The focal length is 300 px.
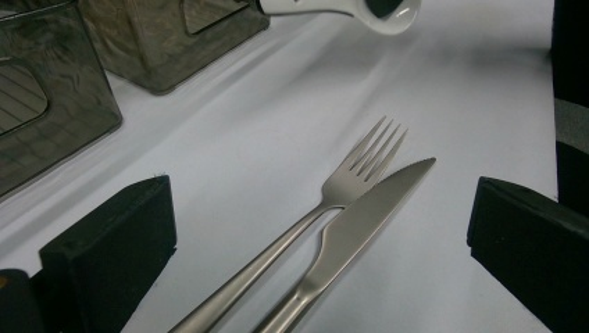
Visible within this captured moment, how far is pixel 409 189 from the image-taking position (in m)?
0.18

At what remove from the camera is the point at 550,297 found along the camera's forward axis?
2.45 inches

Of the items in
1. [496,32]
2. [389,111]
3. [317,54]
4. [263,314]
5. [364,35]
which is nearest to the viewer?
[263,314]

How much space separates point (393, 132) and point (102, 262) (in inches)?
7.61

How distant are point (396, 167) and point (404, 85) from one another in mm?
99

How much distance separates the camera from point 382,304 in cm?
13.4

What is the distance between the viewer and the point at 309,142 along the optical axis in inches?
7.89

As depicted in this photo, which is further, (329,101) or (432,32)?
(432,32)

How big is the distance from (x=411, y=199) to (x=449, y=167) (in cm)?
4.2

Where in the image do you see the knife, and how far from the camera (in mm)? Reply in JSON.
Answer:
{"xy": [354, 229], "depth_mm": 157}

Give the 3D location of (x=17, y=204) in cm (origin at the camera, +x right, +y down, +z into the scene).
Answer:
(-14.3, 2.0, 15.4)

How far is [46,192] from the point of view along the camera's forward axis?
0.16 metres

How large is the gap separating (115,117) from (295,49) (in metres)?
0.17

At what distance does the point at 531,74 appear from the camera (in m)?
0.28

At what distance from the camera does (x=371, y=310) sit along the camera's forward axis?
0.13 m

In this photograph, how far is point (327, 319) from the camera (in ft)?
0.42

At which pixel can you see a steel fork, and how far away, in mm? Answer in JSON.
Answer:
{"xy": [347, 181], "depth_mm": 179}

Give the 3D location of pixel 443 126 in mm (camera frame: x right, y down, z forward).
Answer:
(112, -29, 222)

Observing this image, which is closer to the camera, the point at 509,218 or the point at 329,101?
the point at 509,218
